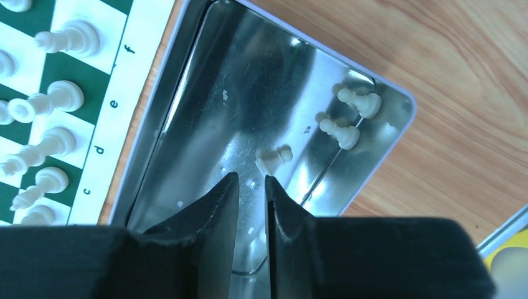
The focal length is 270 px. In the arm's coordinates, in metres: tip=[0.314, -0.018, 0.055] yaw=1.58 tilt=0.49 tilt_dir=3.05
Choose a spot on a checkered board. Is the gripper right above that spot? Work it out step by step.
Checkered board: at (129, 21)
Where the gripper would land: (250, 152)
Offset right in the image ~ -0.066 m
Offset up in the image ~ 0.084 m
Image right, in the arm's axes = (cos(yaw), sin(yaw)) = (cos(1.58), sin(1.58)) = (-0.009, 1.000)
Image up, in the arm's axes = (-sin(yaw), cos(yaw)) = (-1.000, -0.009)
Move = offset right * image right + offset up * image up = -0.066 * (-0.009, 1.000) + 0.084 * (-1.000, -0.009) = (-0.083, -0.067) m
Goal = tip + move = (0.314, -0.018) + (-0.083, -0.067) = (0.231, -0.085) m
Length of the move = sqrt((-0.083)**2 + (-0.067)**2) = 0.107 m
Lined up (within 0.02 m)? 0.107 >= 0.02, so no
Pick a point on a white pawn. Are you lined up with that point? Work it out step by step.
White pawn: at (65, 96)
Where the gripper would land: (250, 152)
Offset right in the image ~ -0.109 m
Offset up in the image ~ 0.043 m
Image right, in the arm's axes = (cos(yaw), sin(yaw)) = (cos(1.58), sin(1.58)) = (-0.009, 1.000)
Image up, in the arm's axes = (-sin(yaw), cos(yaw)) = (-1.000, -0.009)
Move = offset right * image right + offset up * image up = -0.109 * (-0.009, 1.000) + 0.043 * (-1.000, -0.009) = (-0.042, -0.109) m
Goal = tip + move = (0.314, -0.018) + (-0.042, -0.109) = (0.272, -0.127) m
Length of the move = sqrt((-0.042)**2 + (-0.109)**2) = 0.117 m
Lined up (within 0.02 m)? 0.117 >= 0.02, so no
